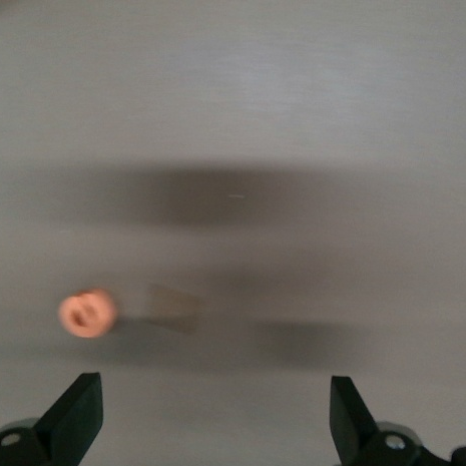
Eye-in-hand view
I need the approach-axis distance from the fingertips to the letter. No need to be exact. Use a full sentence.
Along where the gripper points, the separation between its tips and the letter is 46 mm.
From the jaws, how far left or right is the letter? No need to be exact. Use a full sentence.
To line the gripper up with the letter, it needs to move 74 mm left.
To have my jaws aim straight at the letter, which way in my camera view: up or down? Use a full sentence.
For the jaws to point directly at the letter, the camera frame direction is up.
